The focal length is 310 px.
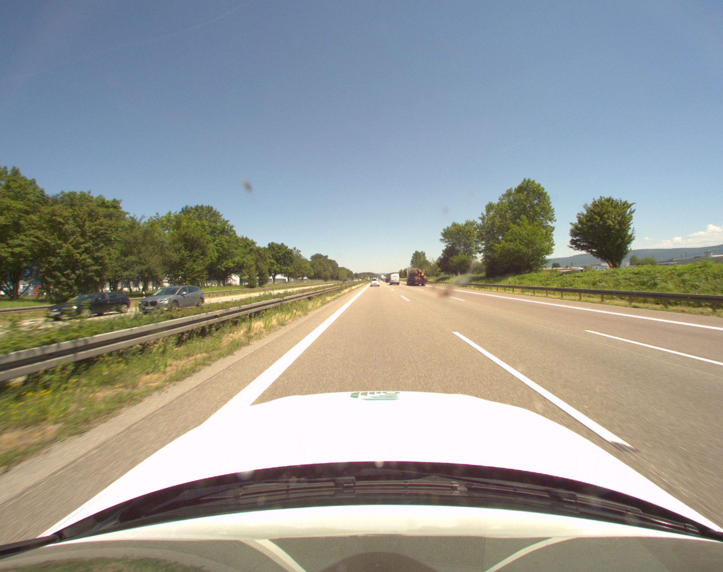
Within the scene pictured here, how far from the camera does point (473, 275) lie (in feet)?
207

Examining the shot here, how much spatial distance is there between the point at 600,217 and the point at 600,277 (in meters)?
8.34

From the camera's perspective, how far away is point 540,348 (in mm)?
6484

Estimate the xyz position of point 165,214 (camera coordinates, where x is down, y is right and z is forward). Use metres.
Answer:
(-13.57, -37.49, 59.32)

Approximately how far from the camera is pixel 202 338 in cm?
726

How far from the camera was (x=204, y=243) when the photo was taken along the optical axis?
45.5 metres

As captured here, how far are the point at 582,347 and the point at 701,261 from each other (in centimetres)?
1801

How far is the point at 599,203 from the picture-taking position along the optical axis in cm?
2728

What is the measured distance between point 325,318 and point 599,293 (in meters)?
16.6

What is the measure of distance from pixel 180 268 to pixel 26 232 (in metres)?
14.4

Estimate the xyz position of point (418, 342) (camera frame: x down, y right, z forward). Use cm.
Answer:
(131, 135, 722)

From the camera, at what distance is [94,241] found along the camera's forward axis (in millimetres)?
27867

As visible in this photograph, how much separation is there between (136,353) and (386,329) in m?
5.94

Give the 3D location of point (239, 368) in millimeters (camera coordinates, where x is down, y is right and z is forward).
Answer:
(1413, -2126, 5482)

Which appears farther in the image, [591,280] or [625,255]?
[625,255]

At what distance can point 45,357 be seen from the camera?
4015mm

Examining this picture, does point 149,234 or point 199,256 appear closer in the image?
point 149,234

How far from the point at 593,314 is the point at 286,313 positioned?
12.2 metres

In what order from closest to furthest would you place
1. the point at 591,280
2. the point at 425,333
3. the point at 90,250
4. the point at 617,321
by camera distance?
the point at 425,333, the point at 617,321, the point at 591,280, the point at 90,250

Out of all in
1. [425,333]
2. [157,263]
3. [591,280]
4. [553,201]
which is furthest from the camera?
[553,201]

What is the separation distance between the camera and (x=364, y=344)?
717cm

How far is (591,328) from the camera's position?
885 centimetres

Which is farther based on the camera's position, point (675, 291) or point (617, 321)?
point (675, 291)
